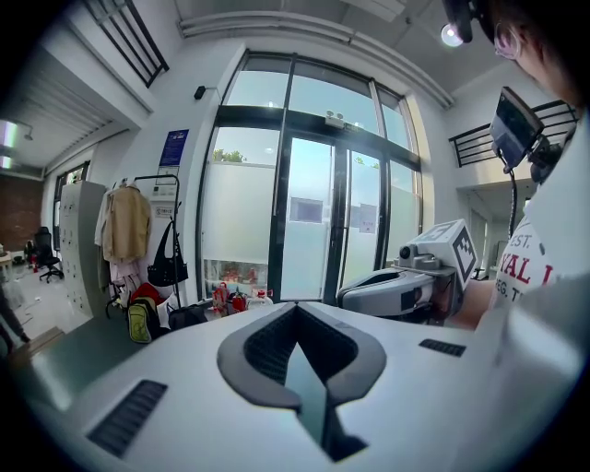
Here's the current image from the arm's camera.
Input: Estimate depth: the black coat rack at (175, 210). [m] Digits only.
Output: 1.05
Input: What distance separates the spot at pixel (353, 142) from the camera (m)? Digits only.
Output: 1.81
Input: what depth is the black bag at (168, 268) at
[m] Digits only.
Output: 1.02
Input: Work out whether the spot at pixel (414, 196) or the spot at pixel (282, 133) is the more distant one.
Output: spot at pixel (414, 196)
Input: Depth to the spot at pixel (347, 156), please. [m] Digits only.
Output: 1.82
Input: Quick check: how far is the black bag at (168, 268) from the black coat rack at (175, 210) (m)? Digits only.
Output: 0.55
